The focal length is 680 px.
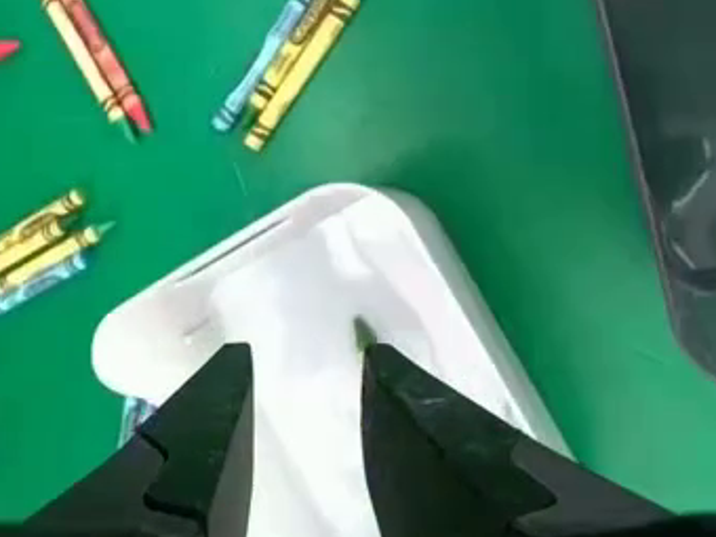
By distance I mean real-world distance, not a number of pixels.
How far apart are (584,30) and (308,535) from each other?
24.5cm

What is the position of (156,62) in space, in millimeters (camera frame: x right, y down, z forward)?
(-95, -97, 311)

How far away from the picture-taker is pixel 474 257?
295 mm

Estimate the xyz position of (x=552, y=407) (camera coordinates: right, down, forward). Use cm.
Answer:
(7.9, 5.8, 29.9)

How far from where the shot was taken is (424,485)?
0.081 metres

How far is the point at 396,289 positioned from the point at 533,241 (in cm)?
5.9

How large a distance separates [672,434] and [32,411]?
320 mm

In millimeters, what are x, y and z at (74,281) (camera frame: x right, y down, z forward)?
(-150, 7, 346)

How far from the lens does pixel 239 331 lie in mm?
326

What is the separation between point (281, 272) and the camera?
31.5cm

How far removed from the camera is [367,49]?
0.946 ft

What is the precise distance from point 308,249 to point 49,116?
0.503ft

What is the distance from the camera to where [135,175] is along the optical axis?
1.068ft

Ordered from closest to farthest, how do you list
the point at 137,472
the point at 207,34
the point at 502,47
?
the point at 137,472 < the point at 502,47 < the point at 207,34

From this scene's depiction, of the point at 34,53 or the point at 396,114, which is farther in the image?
the point at 34,53

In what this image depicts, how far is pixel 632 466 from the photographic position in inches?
11.65

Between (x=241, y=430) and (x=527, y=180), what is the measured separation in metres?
0.227

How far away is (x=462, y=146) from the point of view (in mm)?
287

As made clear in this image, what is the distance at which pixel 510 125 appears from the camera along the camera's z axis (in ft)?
0.923

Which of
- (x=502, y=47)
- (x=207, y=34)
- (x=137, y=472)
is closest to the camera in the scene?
(x=137, y=472)

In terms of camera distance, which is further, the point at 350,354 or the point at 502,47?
the point at 350,354

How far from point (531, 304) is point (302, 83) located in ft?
0.435

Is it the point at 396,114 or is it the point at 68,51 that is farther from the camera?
the point at 68,51
